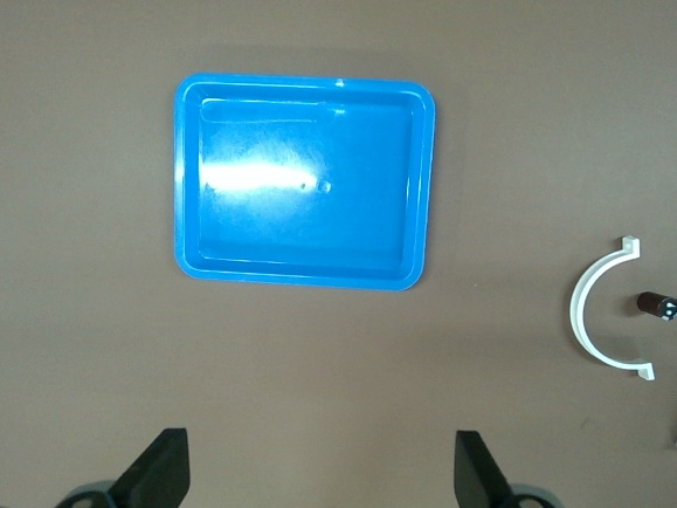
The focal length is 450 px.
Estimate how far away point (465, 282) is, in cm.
62.6
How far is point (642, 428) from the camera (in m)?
0.649
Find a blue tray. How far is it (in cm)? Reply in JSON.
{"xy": [303, 171], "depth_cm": 61.1}
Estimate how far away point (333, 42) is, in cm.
58.5
